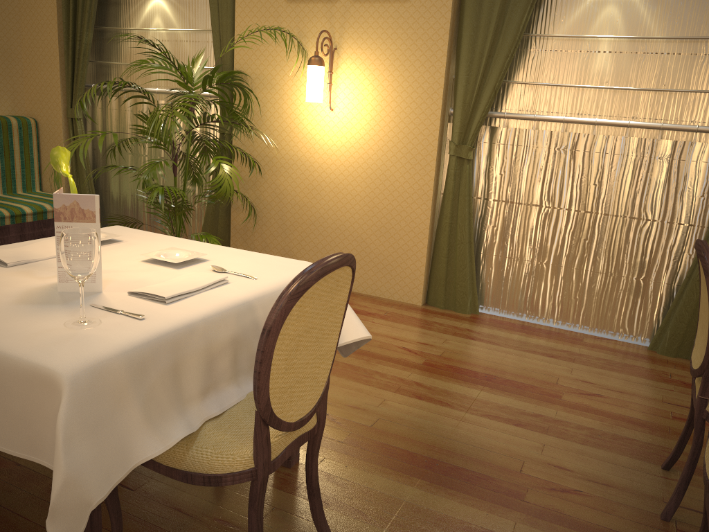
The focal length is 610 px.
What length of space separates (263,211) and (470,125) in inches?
67.4

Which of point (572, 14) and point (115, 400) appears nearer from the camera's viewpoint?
point (115, 400)

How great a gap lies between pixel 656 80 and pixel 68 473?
3.68m

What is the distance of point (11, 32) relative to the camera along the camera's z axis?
542cm

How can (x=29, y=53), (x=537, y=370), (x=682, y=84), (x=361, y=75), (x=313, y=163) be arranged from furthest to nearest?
1. (x=29, y=53)
2. (x=313, y=163)
3. (x=361, y=75)
4. (x=682, y=84)
5. (x=537, y=370)

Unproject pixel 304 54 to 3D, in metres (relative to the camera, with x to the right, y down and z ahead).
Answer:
(-0.33, -1.40, 4.07)

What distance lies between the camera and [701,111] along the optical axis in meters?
3.55

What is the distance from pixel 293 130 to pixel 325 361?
306 cm

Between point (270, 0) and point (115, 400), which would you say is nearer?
point (115, 400)

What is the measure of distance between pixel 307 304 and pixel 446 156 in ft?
9.67

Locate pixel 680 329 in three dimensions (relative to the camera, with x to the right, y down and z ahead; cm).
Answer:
(192, 37, 361)

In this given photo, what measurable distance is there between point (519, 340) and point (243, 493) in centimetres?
219

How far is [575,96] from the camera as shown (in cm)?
382

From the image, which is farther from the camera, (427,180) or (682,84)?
(427,180)

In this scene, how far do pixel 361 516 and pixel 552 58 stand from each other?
304cm

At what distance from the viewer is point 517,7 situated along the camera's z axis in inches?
144

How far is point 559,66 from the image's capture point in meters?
3.83

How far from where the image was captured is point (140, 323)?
59.4 inches

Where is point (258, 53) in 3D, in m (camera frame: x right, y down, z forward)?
(-0.70, -1.55, 4.48)

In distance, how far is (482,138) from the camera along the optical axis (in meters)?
4.08

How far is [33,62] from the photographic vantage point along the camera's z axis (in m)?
5.51

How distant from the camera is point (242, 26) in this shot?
4.50m

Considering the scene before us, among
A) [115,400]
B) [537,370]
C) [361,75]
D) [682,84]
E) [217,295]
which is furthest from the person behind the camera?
[361,75]
